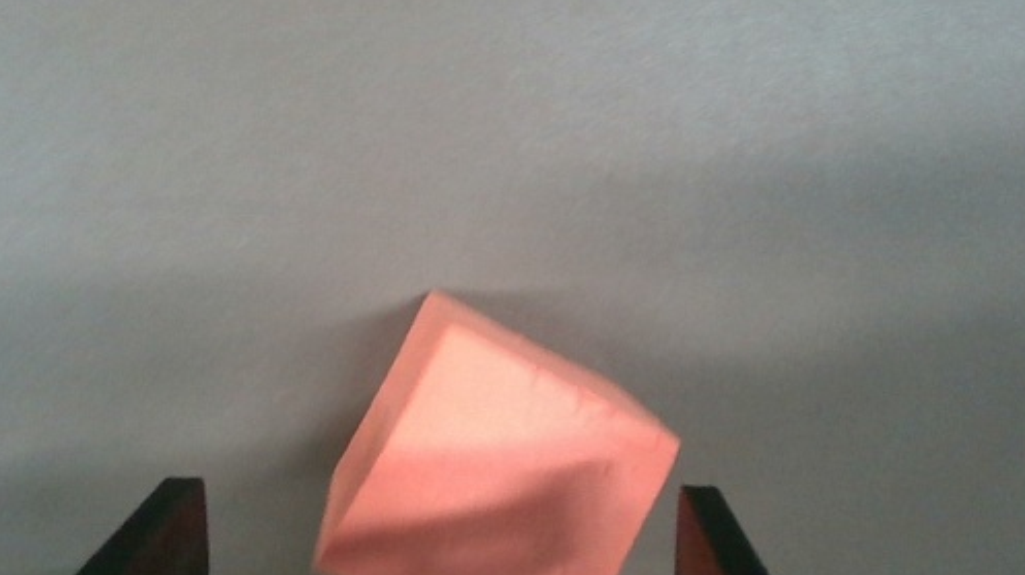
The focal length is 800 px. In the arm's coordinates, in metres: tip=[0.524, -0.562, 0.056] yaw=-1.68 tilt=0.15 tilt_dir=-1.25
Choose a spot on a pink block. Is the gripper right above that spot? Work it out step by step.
Pink block: pixel (498, 479)
Spot straight below the gripper: (443, 531)
Error right in the image ≈ 0.012 m
Error up in the image ≈ 0.011 m
Image right, in the arm's axes = (cos(yaw), sin(yaw)) = (cos(-1.68), sin(-1.68)) = (-0.109, -0.994)
Image up, in the arm's axes = (-sin(yaw), cos(yaw)) = (0.994, -0.109)
Move = error right × image right + error up × image up = 0.012 × (-0.109, -0.994) + 0.011 × (0.994, -0.109) = (0.010, -0.013) m
Target = tip + move = (0.524, -0.562) + (0.010, -0.013) = (0.534, -0.575) m
Distance to move = √(0.010² + (-0.013)²) = 0.016 m
Lined up (within 0.02 m)? 0.016 < 0.02, so yes
